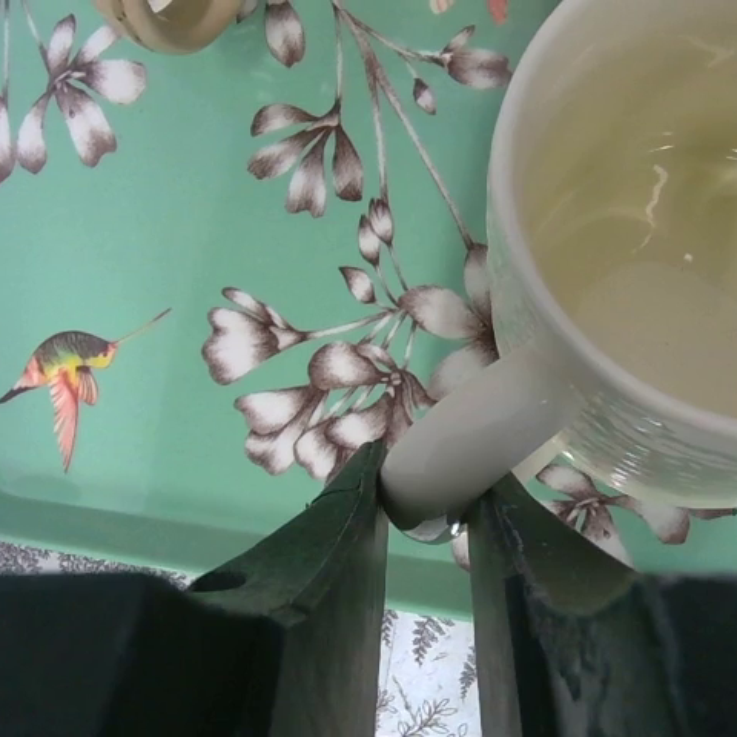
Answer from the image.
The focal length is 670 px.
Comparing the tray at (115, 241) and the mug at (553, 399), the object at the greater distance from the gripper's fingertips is the tray.
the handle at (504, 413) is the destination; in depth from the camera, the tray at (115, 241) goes closer
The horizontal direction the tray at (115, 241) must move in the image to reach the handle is right.
